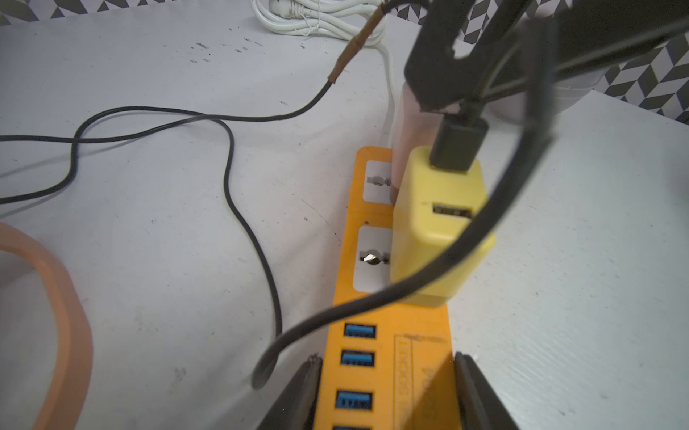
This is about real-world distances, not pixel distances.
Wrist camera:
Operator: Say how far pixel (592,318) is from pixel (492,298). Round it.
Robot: Approx. 6 centimetres
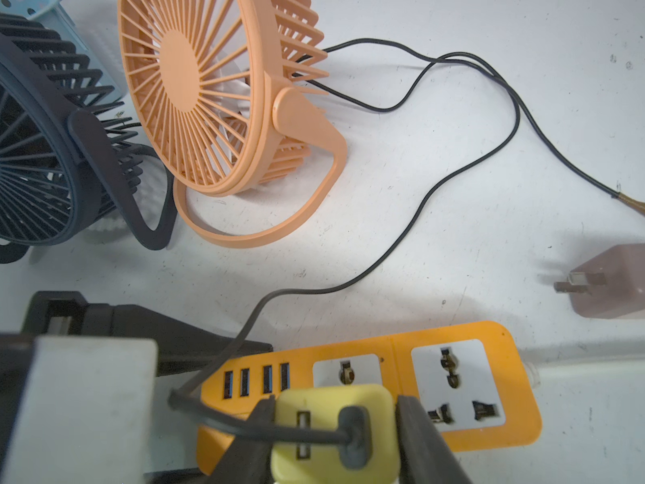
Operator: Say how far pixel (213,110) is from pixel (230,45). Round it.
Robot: Approx. 3 centimetres
